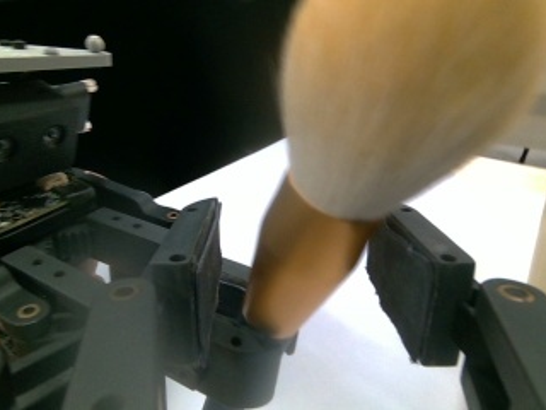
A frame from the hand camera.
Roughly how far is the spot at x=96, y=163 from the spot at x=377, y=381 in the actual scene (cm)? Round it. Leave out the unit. 116
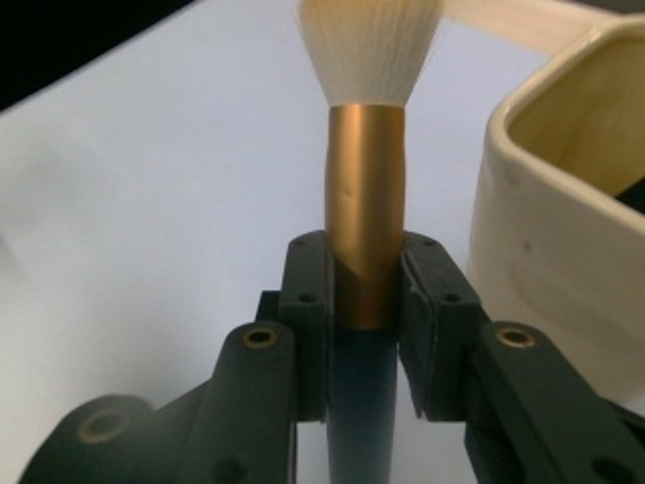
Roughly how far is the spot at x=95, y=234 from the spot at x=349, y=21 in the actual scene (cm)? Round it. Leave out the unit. 27
